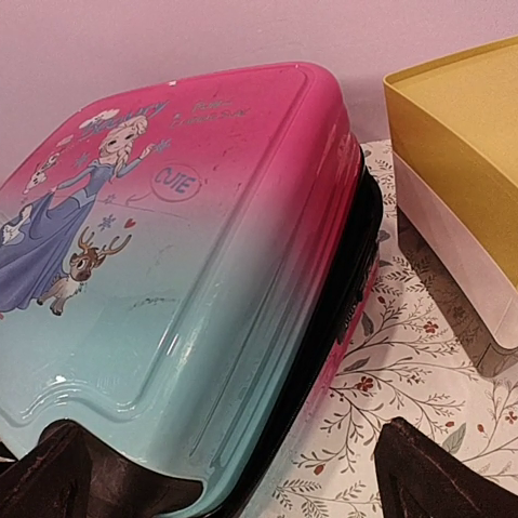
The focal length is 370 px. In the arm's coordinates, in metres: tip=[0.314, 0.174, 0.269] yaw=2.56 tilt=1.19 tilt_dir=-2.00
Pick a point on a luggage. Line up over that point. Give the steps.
Luggage: pixel (150, 270)
Going straight down, the gripper lands at: (337, 493)
Offset right in the image: about -0.061 m
Offset up in the image: about 0.109 m
Image right, in the arm's axes = (cos(yaw), sin(yaw)) = (cos(2.56), sin(2.56)) = (-0.836, 0.549)
Image up, in the arm's axes = (-sin(yaw), cos(yaw)) = (-0.549, -0.836)
Move = offset right * image right + offset up * image up = -0.061 * (-0.836, 0.549) + 0.109 * (-0.549, -0.836) = (-0.009, -0.125) m
Target = tip + move = (0.314, 0.174) + (-0.009, -0.125) = (0.305, 0.049) m
Distance to move = sqrt((-0.009)^2 + (-0.125)^2) = 0.125 m
Already lined up (within 0.02 m)? 0.125 >= 0.02, so no
